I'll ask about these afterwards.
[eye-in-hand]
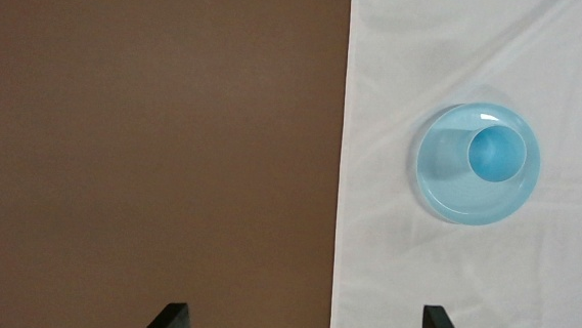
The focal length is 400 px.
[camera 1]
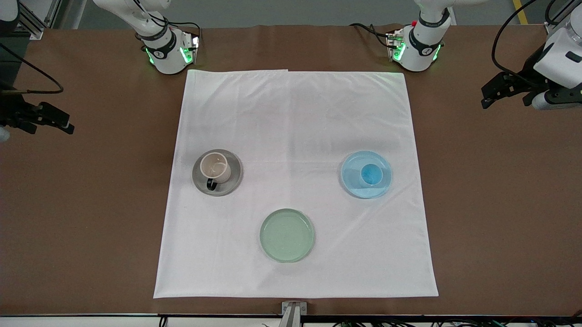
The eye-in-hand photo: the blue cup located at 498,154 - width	8.5cm
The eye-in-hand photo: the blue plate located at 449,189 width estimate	18.9cm
